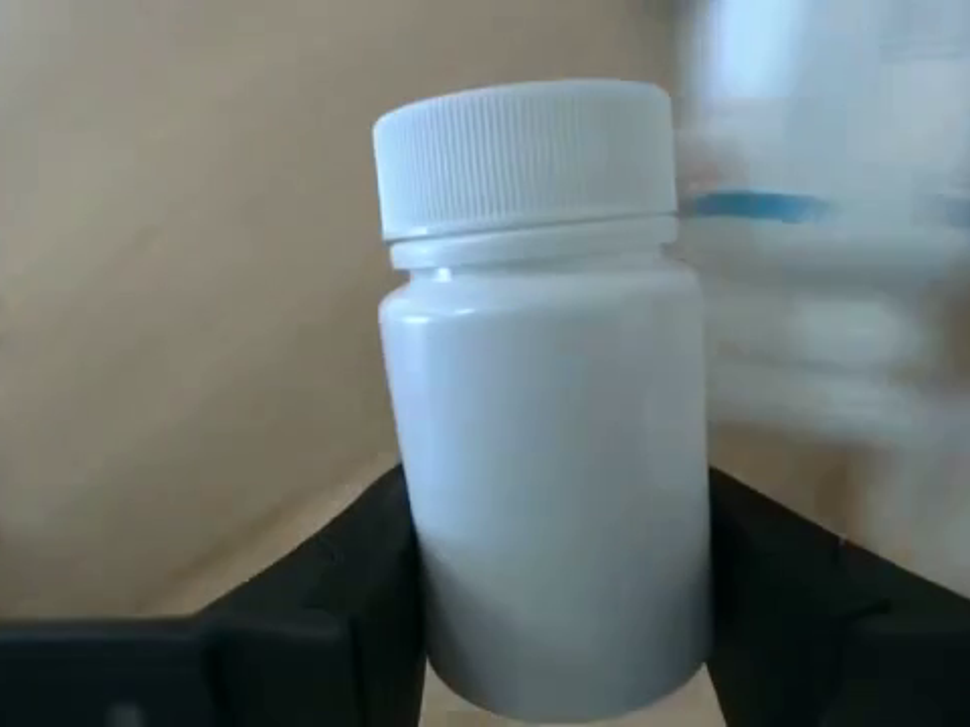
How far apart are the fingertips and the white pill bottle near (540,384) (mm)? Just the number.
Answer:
43
